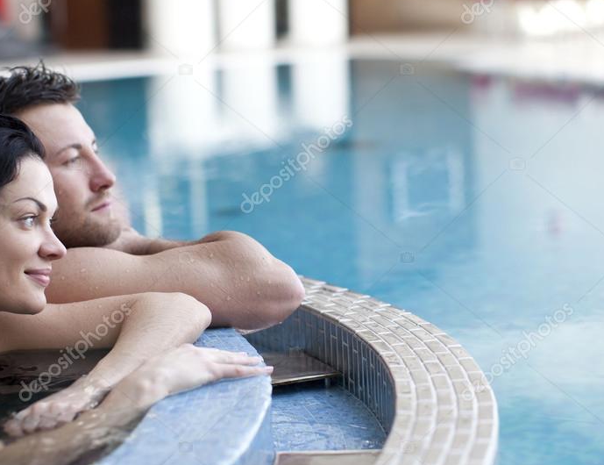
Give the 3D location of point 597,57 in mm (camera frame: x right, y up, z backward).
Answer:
(3138, 1861, -12391)

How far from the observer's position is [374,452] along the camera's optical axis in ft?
6.07

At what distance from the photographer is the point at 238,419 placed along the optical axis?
1707mm

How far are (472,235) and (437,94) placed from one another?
4993 mm

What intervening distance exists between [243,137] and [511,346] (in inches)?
176

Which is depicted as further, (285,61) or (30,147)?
(285,61)

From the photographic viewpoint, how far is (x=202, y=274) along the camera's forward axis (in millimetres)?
2304

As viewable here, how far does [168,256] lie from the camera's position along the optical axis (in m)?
2.34

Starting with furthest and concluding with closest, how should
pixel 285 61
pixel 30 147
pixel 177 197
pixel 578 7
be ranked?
pixel 578 7, pixel 285 61, pixel 177 197, pixel 30 147

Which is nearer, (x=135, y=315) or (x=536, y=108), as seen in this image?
(x=135, y=315)

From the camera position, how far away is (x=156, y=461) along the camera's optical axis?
1543 mm

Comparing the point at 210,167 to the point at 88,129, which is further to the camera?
the point at 210,167

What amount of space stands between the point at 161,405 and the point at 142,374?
0.26 ft

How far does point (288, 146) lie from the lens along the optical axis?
6.87 metres

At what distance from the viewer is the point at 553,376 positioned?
2.84 metres

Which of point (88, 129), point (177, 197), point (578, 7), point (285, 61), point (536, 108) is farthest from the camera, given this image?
point (578, 7)

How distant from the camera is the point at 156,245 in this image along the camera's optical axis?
8.36ft

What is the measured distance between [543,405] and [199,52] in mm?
11895

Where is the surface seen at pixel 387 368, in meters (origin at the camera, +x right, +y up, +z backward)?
(0.15, -0.24, -2.09)

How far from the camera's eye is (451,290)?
12.1 ft

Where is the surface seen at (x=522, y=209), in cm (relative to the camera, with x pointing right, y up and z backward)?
(94, 10, -497)

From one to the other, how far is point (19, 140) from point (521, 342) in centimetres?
168

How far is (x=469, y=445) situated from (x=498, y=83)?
852 cm
